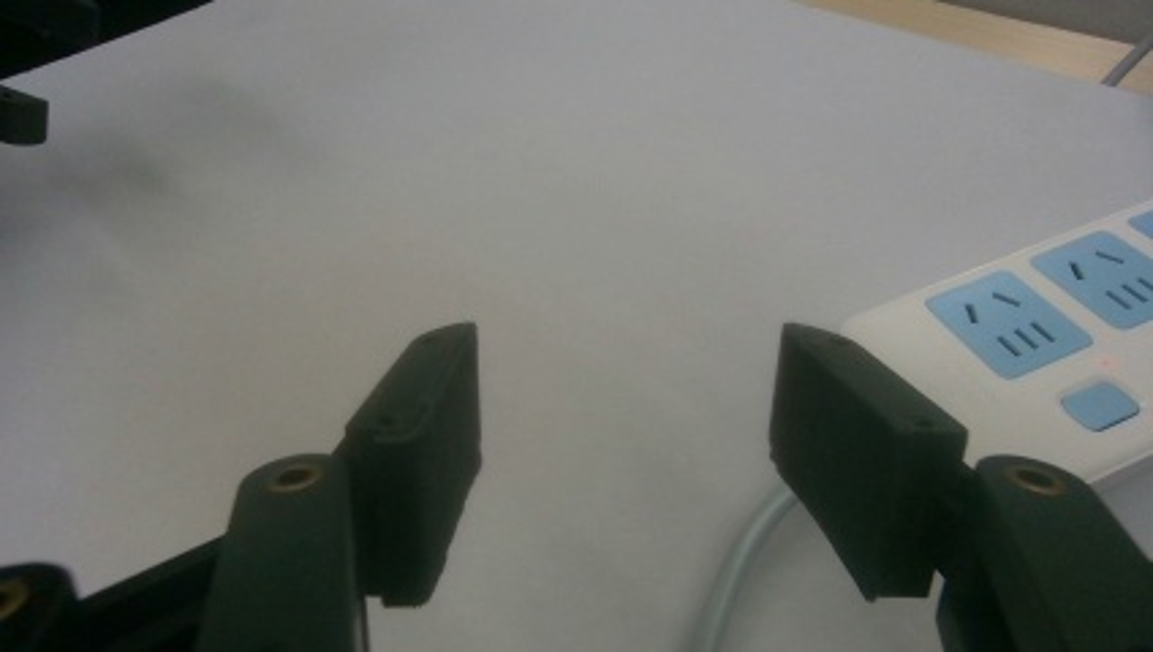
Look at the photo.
Can you estimate how wide the small blue button @ (1097, 406) actually is?
1.1 cm
what depth is the small blue button @ (1097, 406) at
16.0 cm
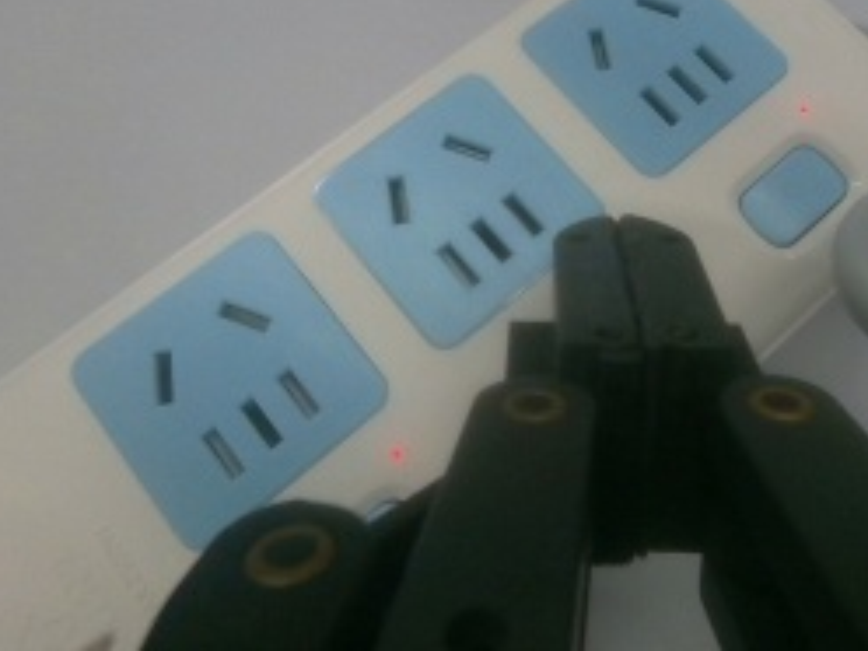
Can you estimate how wide the blue button @ (792, 194) actually is?
1.1 cm
what depth is the power strip @ (383, 267) at
11.3 cm
